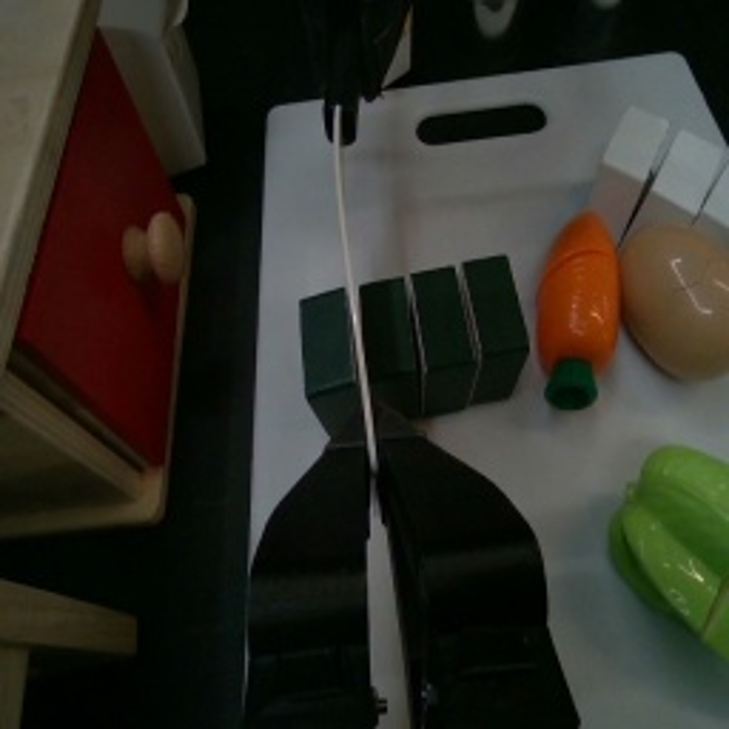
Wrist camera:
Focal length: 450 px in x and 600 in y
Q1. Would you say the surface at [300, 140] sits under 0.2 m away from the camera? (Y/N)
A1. N

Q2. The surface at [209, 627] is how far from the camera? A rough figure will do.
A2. 19 cm

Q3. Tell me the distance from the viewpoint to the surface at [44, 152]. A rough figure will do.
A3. 15 cm

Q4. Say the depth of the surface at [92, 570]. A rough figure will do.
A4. 21 cm

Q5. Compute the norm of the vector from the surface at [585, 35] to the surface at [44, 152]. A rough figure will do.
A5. 33 cm

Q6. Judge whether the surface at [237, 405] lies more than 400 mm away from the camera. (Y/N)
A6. N

